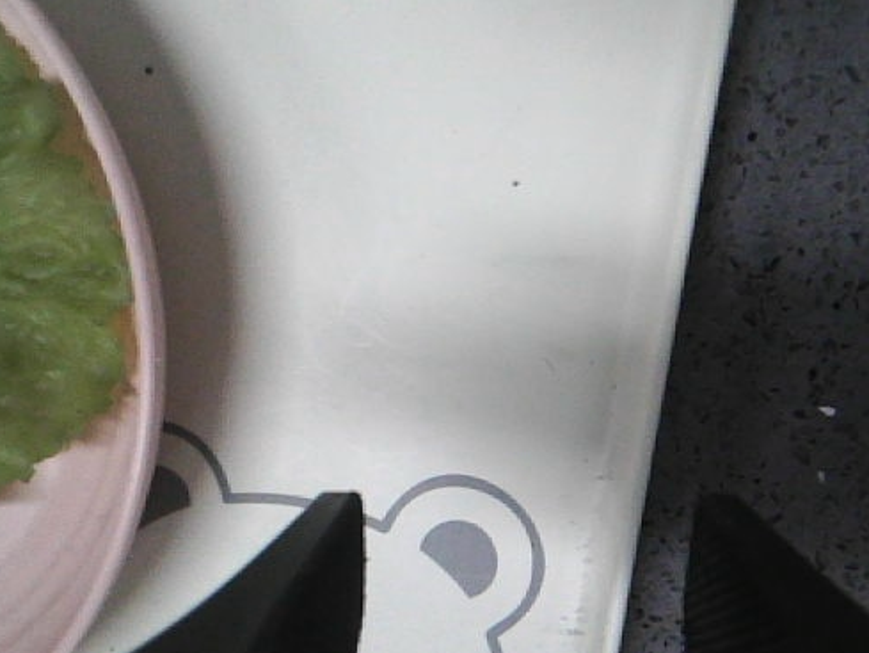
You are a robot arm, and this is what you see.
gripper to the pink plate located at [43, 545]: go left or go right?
Left
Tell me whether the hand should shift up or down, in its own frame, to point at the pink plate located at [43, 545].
Down
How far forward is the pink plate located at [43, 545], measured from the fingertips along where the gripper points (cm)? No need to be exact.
7 cm
